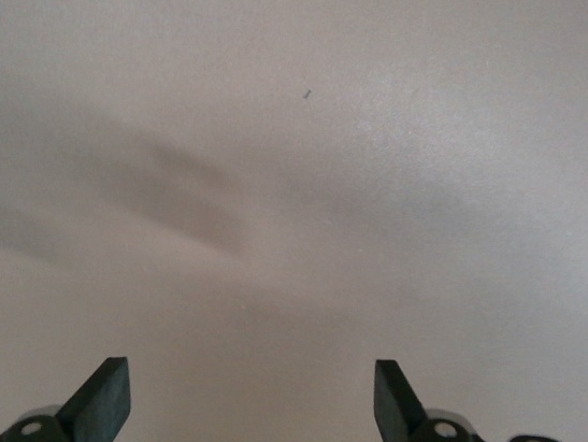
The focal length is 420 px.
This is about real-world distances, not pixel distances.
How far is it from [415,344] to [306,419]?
0.090 metres

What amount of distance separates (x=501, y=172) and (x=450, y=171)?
0.030m

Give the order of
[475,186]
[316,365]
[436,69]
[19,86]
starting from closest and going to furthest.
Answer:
[19,86], [436,69], [475,186], [316,365]

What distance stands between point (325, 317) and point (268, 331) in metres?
0.035

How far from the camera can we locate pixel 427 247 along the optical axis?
24.5cm

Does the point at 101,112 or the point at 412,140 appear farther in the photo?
the point at 412,140

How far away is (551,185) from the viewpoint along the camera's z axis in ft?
0.798

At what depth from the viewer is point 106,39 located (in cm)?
17.6

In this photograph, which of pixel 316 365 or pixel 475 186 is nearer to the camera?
pixel 475 186

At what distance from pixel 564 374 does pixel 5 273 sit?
1.213ft

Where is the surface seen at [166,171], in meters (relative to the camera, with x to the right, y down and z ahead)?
(-0.063, -0.024, 0.201)

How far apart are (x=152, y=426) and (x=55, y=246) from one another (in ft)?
0.441

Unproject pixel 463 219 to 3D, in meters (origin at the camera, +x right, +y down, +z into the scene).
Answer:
(0.097, -0.001, 0.241)

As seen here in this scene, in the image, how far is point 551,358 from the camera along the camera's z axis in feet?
0.981

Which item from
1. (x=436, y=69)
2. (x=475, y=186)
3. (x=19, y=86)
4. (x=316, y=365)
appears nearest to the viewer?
(x=19, y=86)

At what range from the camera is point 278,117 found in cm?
20.1

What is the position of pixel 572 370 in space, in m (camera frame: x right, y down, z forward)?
(0.202, 0.109, 0.308)

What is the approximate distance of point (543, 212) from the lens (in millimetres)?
249

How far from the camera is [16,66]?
0.568 ft

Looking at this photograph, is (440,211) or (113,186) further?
(440,211)

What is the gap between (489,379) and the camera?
11.67 inches

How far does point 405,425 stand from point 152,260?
0.152 m

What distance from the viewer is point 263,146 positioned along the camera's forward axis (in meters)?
0.205
